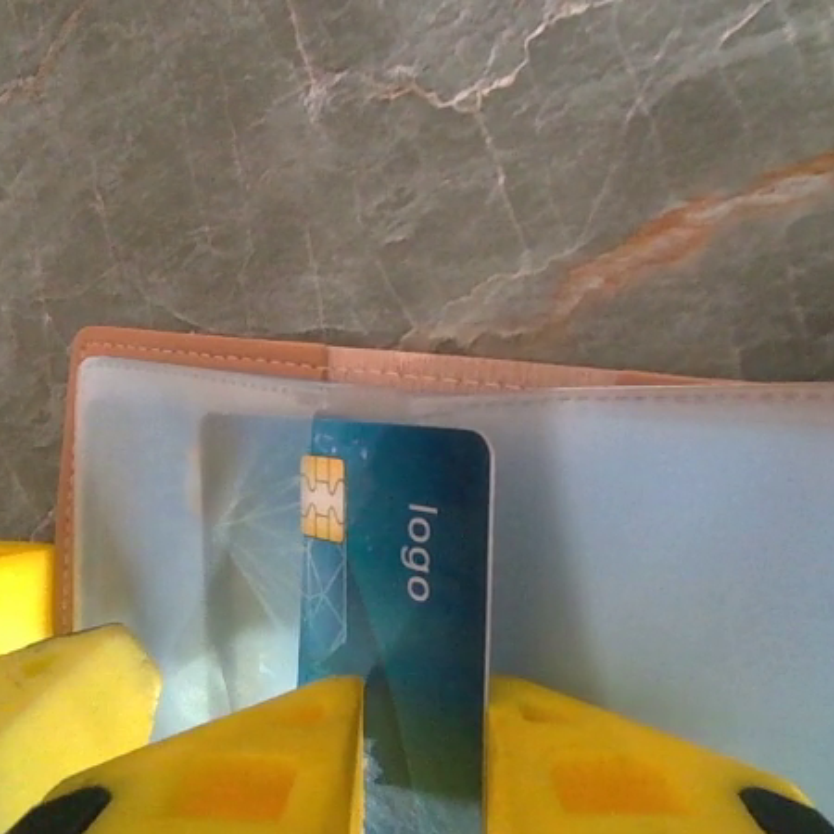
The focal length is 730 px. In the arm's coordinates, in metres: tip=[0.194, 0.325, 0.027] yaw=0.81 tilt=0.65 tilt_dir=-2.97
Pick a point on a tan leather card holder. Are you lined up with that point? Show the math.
Tan leather card holder: at (655, 556)
Spot straight below the gripper: (425, 711)
Gap right in the image ≈ 0.027 m
Gap up in the image ≈ 0.023 m
Image right, in the arm's axes = (cos(yaw), sin(yaw)) = (cos(0.81), sin(0.81)) = (0.689, 0.724)
Image up, in the arm's axes = (-sin(yaw), cos(yaw)) = (-0.724, 0.689)
Move = gap right × image right + gap up × image up = 0.027 × (0.689, 0.724) + 0.023 × (-0.724, 0.689) = (0.002, 0.035) m
Goal = tip + move = (0.194, 0.325) + (0.002, 0.035) = (0.196, 0.360) m
Length of the move = √(0.002² + 0.035²) = 0.035 m
Lined up (within 0.02 m)? 0.035 ≥ 0.02, so no
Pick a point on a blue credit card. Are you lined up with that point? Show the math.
Blue credit card: at (397, 536)
Spot straight below the gripper: (425, 711)
Gap right in the image ≈ -0.001 m
Gap up in the image ≈ 0.024 m
Image right, in the arm's axes = (cos(yaw), sin(yaw)) = (cos(0.81), sin(0.81)) = (0.689, 0.724)
Image up, in the arm's axes = (-sin(yaw), cos(yaw)) = (-0.724, 0.689)
Move = gap right × image right + gap up × image up = -0.001 × (0.689, 0.724) + 0.024 × (-0.724, 0.689) = (-0.018, 0.016) m
Goal = tip + move = (0.194, 0.325) + (-0.018, 0.016) = (0.176, 0.341) m
Length of the move = √((-0.018)² + 0.016²) = 0.024 m
Lined up (within 0.02 m)? 0.024 ≥ 0.02, so no
